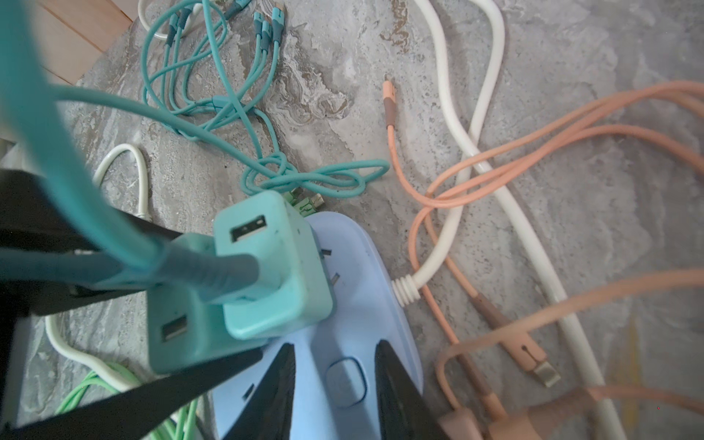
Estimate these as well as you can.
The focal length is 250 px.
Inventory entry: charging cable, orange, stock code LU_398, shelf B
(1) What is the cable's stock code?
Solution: The stock code is LU_398.
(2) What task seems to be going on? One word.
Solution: Plugging
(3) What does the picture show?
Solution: Black gripper fingers are over a light blue power strip with teal plug-in adapters, surrounded by teal, orange, white and green cables on a grey marbled surface.
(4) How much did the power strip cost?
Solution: Can't tell from the photo.
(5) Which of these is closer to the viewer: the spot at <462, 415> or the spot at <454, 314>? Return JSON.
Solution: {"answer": "spot at <462, 415>"}
